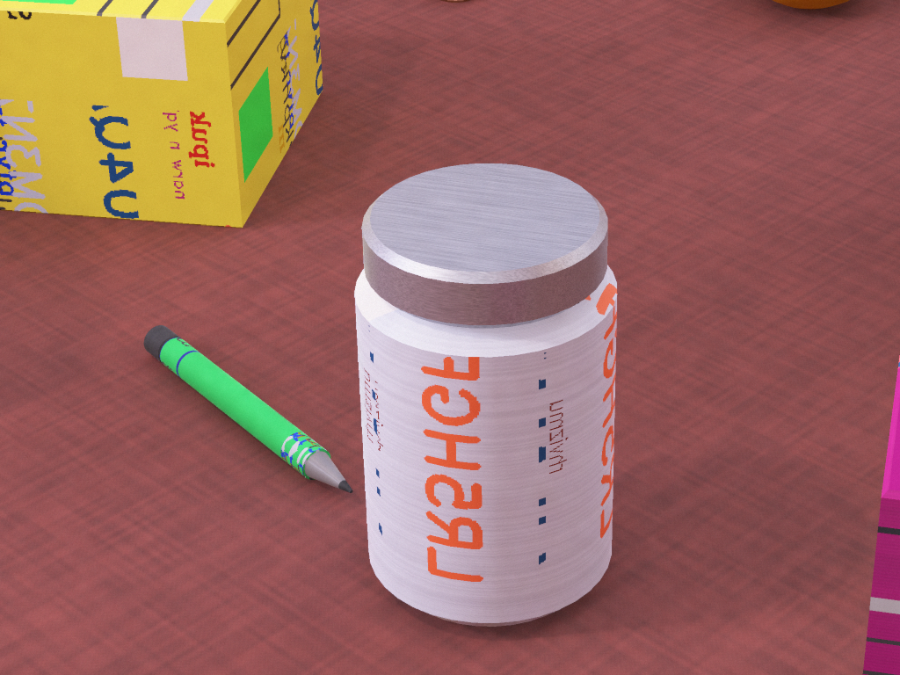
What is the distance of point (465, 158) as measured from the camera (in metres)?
0.756

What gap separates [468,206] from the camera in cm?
50.1

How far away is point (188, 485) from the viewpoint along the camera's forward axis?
1.921 ft

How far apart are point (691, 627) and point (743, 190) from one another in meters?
0.241

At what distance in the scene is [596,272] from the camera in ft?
1.605

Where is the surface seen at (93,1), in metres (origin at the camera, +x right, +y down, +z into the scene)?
(-0.118, -0.111, 0.690)

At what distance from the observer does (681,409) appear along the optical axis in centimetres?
61.3

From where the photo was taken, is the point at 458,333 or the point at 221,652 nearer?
the point at 458,333

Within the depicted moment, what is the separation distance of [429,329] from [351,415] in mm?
134

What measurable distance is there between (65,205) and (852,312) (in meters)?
0.271

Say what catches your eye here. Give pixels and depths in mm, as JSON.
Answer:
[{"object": "jar", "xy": [487, 391], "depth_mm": 485}]

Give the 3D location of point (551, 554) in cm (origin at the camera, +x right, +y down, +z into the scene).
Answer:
(2.5, 5.3, 51.5)

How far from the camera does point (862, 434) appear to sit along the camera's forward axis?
1.966 feet

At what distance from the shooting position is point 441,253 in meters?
0.482

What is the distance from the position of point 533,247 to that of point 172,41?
0.784 feet

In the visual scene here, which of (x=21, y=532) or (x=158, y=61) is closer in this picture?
(x=21, y=532)

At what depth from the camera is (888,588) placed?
0.264 meters
